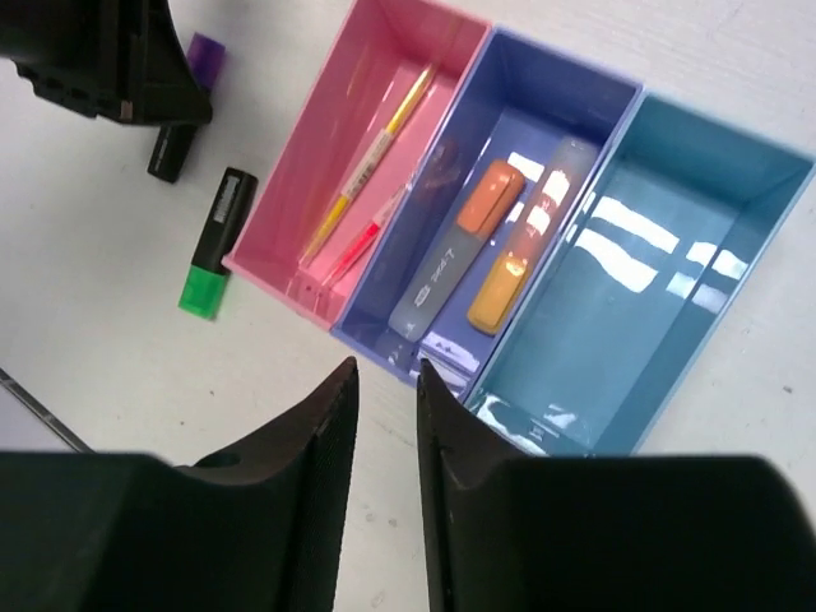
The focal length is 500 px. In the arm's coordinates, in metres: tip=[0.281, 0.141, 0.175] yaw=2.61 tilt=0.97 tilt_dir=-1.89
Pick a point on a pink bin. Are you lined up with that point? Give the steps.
Pink bin: at (376, 153)
Going straight down, the gripper lands at: (473, 353)
Error right in the image ≈ -0.059 m
Error up in the image ≈ 0.124 m
Image right, in the arm's axes = (cos(yaw), sin(yaw)) = (cos(2.61), sin(2.61)) = (-0.862, 0.507)
Image up, in the arm's axes = (-sin(yaw), cos(yaw)) = (-0.507, -0.862)
Move = error right * image right + error up * image up = -0.059 * (-0.862, 0.507) + 0.124 * (-0.507, -0.862) = (-0.012, -0.137) m
New position = tip + move = (0.281, 0.141) + (-0.012, -0.137) = (0.269, 0.004) m
Distance to move = sqrt((-0.012)^2 + (-0.137)^2) = 0.138 m
Lined up (within 0.02 m)? 0.138 >= 0.02, so no
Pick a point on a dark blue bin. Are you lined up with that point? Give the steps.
Dark blue bin: at (536, 179)
Going straight down, the gripper lands at: (473, 353)
Error right in the image ≈ 0.037 m
Error up in the image ≈ 0.102 m
Image right, in the arm's axes = (cos(yaw), sin(yaw)) = (cos(2.61), sin(2.61)) = (-0.862, 0.507)
Image up, in the arm's axes = (-sin(yaw), cos(yaw)) = (-0.507, -0.862)
Move = error right * image right + error up * image up = 0.037 * (-0.862, 0.507) + 0.102 * (-0.507, -0.862) = (-0.084, -0.069) m
New position = tip + move = (0.281, 0.141) + (-0.084, -0.069) = (0.197, 0.072) m
Distance to move = sqrt((-0.084)^2 + (-0.069)^2) = 0.109 m
Lined up (within 0.02 m)? 0.109 >= 0.02, so no
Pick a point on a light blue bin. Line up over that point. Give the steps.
Light blue bin: at (663, 256)
Going straight down, the gripper lands at: (473, 353)
Error right in the image ≈ 0.105 m
Error up in the image ≈ 0.055 m
Image right, in the arm's axes = (cos(yaw), sin(yaw)) = (cos(2.61), sin(2.61)) = (-0.862, 0.507)
Image up, in the arm's axes = (-sin(yaw), cos(yaw)) = (-0.507, -0.862)
Move = error right * image right + error up * image up = 0.105 * (-0.862, 0.507) + 0.055 * (-0.507, -0.862) = (-0.118, 0.006) m
New position = tip + move = (0.281, 0.141) + (-0.118, 0.006) = (0.163, 0.147) m
Distance to move = sqrt((-0.118)^2 + 0.006^2) = 0.118 m
Lined up before moving (within 0.02 m)? 0.118 >= 0.02, so no
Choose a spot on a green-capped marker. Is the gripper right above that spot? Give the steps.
Green-capped marker: at (212, 241)
Going straight down, the gripper lands at: (473, 353)
Error right in the image ≈ -0.178 m
Error up in the image ≈ 0.074 m
Image right, in the arm's axes = (cos(yaw), sin(yaw)) = (cos(2.61), sin(2.61)) = (-0.862, 0.507)
Image up, in the arm's axes = (-sin(yaw), cos(yaw)) = (-0.507, -0.862)
Move = error right * image right + error up * image up = -0.178 * (-0.862, 0.507) + 0.074 * (-0.507, -0.862) = (0.116, -0.154) m
New position = tip + move = (0.281, 0.141) + (0.116, -0.154) = (0.397, -0.013) m
Distance to move = sqrt(0.116^2 + (-0.154)^2) = 0.193 m
Lined up (within 0.02 m)? 0.193 >= 0.02, so no
